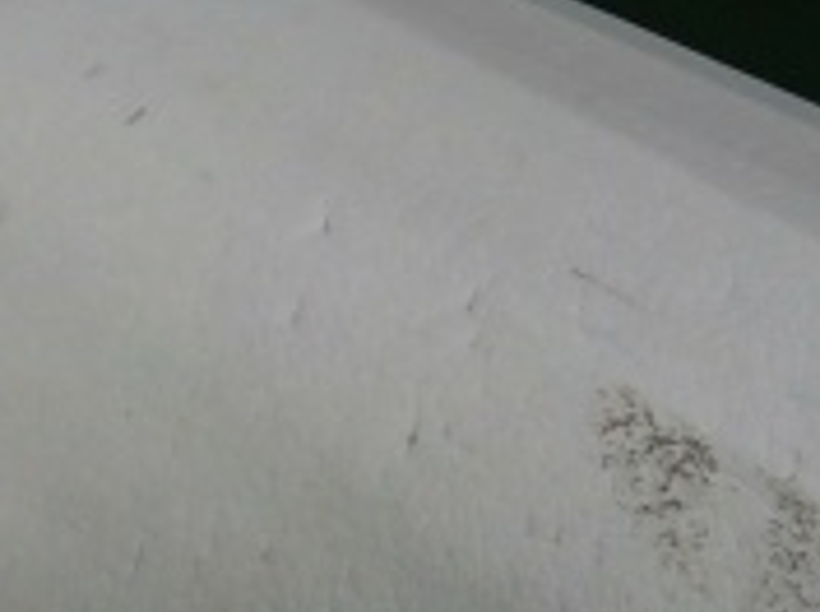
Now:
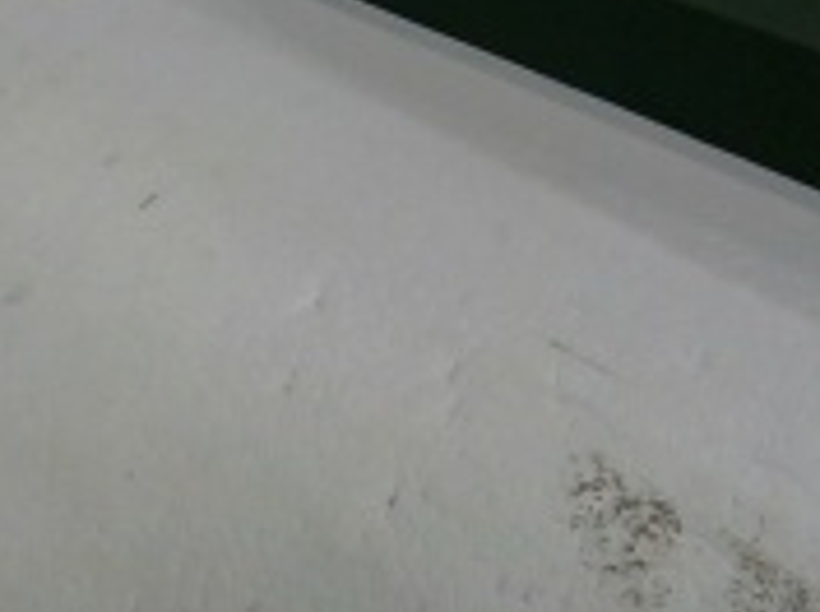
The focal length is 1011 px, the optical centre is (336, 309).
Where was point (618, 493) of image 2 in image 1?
[650, 430]
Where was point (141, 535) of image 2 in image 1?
[143, 476]
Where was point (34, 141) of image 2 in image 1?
[8, 50]
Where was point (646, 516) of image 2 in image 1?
[679, 455]
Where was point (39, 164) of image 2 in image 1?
[14, 75]
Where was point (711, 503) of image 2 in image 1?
[745, 440]
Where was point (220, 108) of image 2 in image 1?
[210, 18]
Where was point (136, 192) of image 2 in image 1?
[122, 106]
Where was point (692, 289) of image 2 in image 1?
[717, 218]
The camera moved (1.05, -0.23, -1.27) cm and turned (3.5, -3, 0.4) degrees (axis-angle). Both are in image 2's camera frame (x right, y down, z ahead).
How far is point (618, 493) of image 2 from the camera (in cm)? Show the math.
In image 1: (650, 430)
Lens distortion: small
Without the rotation = (650, 430) rotated by (-3.5, 3, -0.4) degrees = (713, 494)
Shift in x = 713 - 618 = 95 px
Pixels from centre = 713 - 336 = 377 px
Depth = (focal length * move right - pixels from centre * move ahead) / shift = (1011 * 1.05 - 377 * (-1.27)) / 95 = (1061.55 - (-478.79)) / 95 = 1540.34 / 95 = 16.2 cm
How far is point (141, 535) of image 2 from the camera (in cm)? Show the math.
In image 1: (143, 476)
Lens distortion: small
Without the rotation = (143, 476) rotated by (-3.5, 3, -0.4) degrees = (197, 540)
Shift in x = 197 - 141 = 56 px
Pixels from centre = 197 - 336 = -139 px
Depth = (focal length * move right - pixels from centre * move ahead) / shift = (1011 * 1.05 - (-139) * (-1.27)) / 56 = (1061.55 - 176.53) / 56 = 885.02 / 56 = 15.8 cm
